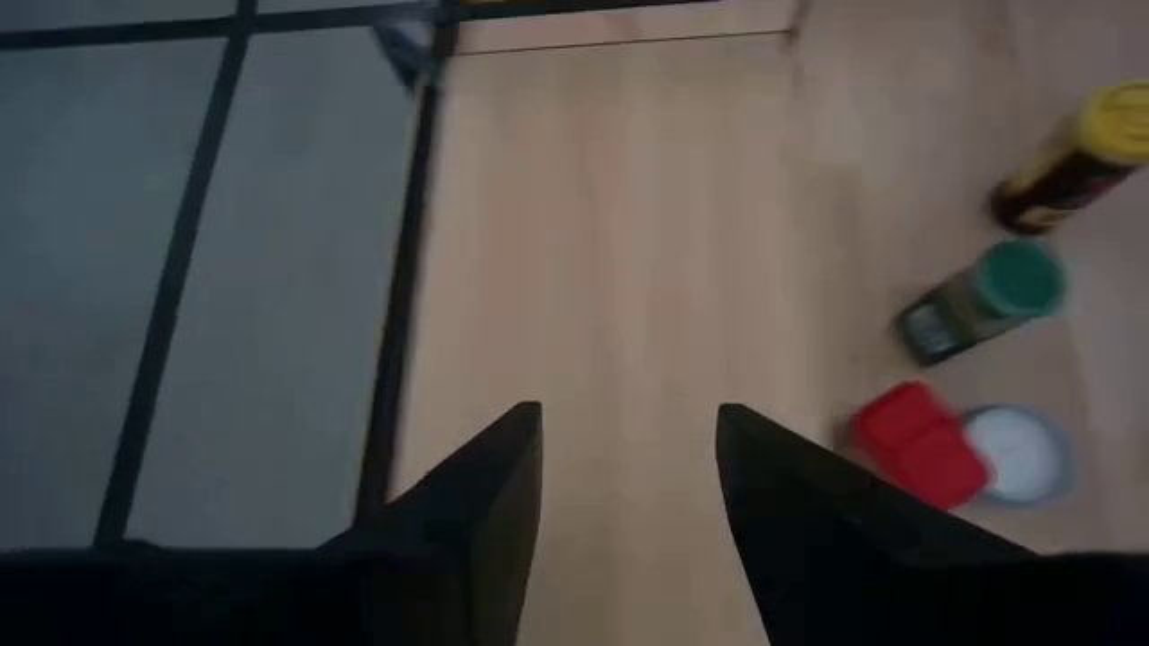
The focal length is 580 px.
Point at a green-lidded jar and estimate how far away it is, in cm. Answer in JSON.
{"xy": [1008, 293], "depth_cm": 30.0}
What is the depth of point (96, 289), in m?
1.346
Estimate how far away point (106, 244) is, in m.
1.379
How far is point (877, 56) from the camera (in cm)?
47.1
